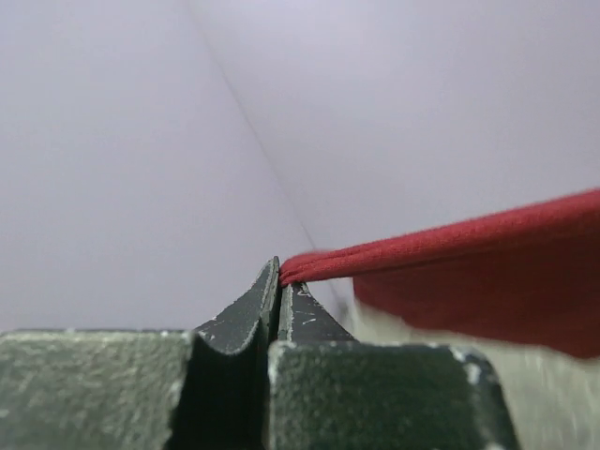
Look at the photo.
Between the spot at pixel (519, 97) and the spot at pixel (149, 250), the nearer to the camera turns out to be the spot at pixel (149, 250).
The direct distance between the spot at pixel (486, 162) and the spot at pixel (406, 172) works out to twelve centimetres.
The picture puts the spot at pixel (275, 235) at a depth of sixty-four centimetres.
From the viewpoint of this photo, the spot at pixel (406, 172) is sixty-two centimetres away.
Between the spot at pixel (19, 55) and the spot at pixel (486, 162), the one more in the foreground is the spot at pixel (19, 55).
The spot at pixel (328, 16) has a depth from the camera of fifty-one centimetres.
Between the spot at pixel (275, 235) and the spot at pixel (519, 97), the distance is forty-two centimetres.
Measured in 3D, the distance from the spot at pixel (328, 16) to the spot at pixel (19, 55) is thirty-seven centimetres.
